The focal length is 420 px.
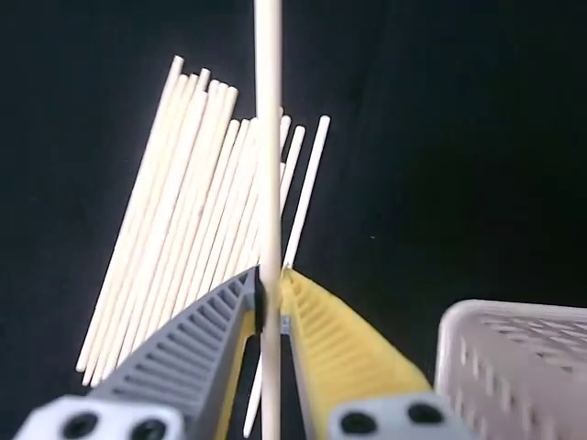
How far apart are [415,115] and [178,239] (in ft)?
0.493

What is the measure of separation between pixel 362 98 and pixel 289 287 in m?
0.141

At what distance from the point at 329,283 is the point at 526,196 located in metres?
0.118

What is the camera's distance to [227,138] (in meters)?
0.235

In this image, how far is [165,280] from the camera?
0.241 meters

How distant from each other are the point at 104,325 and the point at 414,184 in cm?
19.5

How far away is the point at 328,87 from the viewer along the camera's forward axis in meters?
0.233

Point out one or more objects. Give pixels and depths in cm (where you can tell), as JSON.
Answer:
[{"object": "single wooden chopstick", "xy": [268, 138]}, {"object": "basket", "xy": [517, 367], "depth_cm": 16.9}]

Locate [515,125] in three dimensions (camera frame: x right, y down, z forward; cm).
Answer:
(12.6, -4.9, 22.8)

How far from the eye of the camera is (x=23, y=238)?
0.247 m

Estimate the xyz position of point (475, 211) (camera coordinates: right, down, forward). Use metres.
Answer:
(0.106, -0.002, 0.232)

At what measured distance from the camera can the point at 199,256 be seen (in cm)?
24.0

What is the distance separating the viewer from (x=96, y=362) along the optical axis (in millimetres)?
246

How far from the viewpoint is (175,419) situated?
0.071 m

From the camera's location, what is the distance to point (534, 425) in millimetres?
149
